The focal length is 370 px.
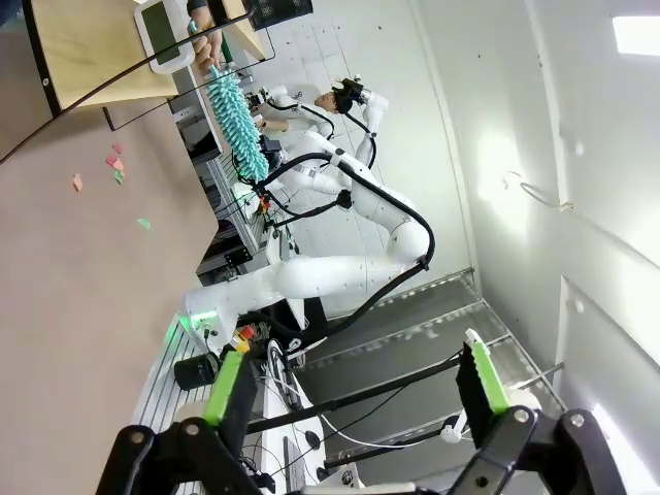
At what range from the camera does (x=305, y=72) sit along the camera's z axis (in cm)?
329.3

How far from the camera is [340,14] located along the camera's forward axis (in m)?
3.059

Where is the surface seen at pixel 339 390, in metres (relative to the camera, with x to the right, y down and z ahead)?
(0.086, 1.329, 3.462)

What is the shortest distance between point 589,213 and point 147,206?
227.3 cm

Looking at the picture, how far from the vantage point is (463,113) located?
3140 mm

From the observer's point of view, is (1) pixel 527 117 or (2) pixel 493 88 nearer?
(1) pixel 527 117

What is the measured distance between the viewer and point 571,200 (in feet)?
6.669

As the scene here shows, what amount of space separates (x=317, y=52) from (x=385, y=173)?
1414 millimetres

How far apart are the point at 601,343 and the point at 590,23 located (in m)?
2.028

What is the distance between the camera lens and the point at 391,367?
3.550 meters

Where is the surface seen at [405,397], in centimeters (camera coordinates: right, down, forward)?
(67.9, 131.0, 318.0)

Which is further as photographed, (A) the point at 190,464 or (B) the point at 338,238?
(B) the point at 338,238

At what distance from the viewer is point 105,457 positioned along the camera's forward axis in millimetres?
359

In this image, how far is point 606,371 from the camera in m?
2.050

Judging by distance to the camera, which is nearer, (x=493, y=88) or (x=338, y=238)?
(x=493, y=88)

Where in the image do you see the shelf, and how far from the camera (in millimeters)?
(93, 41), 336 millimeters

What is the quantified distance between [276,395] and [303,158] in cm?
79.1

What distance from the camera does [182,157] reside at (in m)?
0.992
